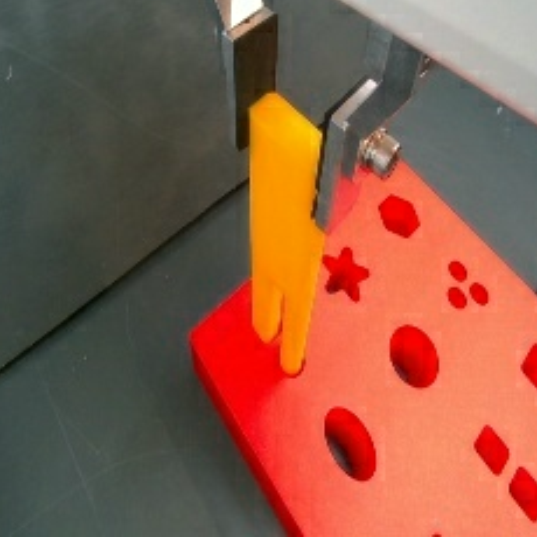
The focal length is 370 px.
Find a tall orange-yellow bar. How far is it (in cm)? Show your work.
Position in the image: (286, 246)
Edges: (287, 103), (287, 372)
Apparent size = 372 − 103 = 269 px
Real size ≈ 14.2 cm
Depth = focal length × real size ÷ apparent size = 370 × 14.2 ÷ 269 = 19.5 cm
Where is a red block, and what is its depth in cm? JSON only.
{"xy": [405, 409], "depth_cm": 24.5}
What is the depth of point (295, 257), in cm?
17.7
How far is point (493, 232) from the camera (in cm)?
38.1
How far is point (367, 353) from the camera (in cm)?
26.0
